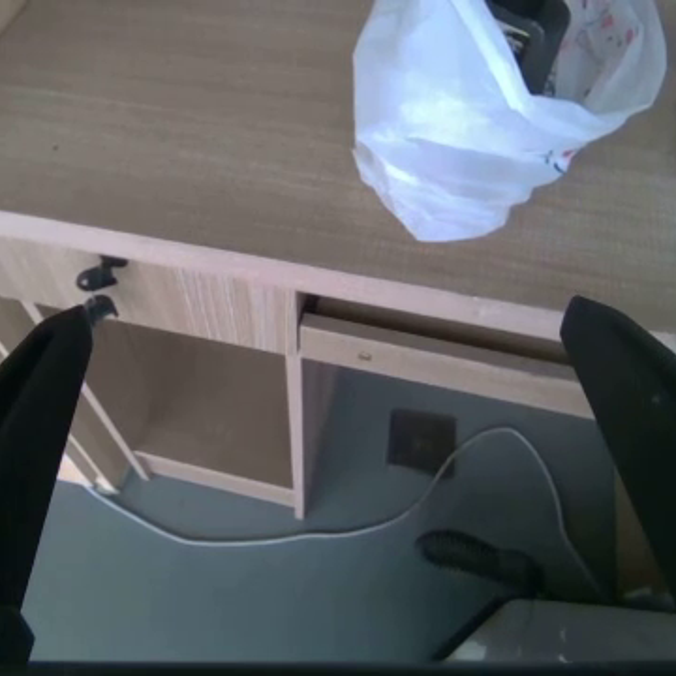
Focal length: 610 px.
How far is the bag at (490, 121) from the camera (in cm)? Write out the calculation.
True size ≈ 14.9 cm
Edge pixels: (355, 121), (624, 121)
Size in pixels = 624 - 355 = 269 px
Depth = focal length * true size / size in pixels = 610 * 14.9 / 269 = 33.8 cm
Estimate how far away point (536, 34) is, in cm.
36.8
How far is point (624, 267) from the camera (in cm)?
38.9
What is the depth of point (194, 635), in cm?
93.8
